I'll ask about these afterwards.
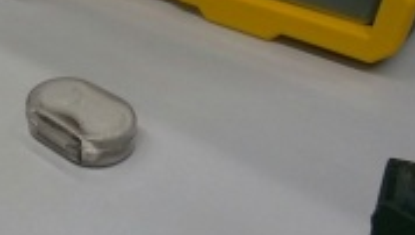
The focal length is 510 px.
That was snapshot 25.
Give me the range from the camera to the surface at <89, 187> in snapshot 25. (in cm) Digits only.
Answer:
23.5
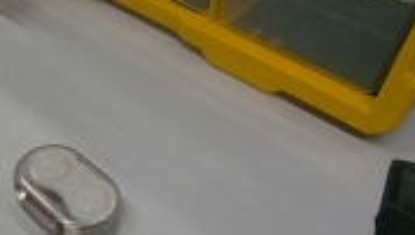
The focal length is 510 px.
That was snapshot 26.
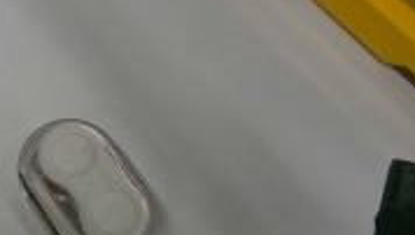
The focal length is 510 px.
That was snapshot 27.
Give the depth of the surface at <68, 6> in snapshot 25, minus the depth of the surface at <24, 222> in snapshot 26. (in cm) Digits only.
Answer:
13.6
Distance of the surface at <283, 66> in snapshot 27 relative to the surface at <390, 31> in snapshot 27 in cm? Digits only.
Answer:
4.9
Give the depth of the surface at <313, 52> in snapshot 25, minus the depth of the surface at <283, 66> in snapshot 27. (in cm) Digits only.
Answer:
10.4
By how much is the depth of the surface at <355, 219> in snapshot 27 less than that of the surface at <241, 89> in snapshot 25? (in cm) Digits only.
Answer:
8.9
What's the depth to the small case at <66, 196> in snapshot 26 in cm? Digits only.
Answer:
24.8
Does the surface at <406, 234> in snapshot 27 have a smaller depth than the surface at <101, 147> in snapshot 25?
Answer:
yes
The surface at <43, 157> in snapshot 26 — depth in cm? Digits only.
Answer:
26.4
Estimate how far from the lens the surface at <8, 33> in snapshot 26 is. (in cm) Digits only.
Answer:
37.0
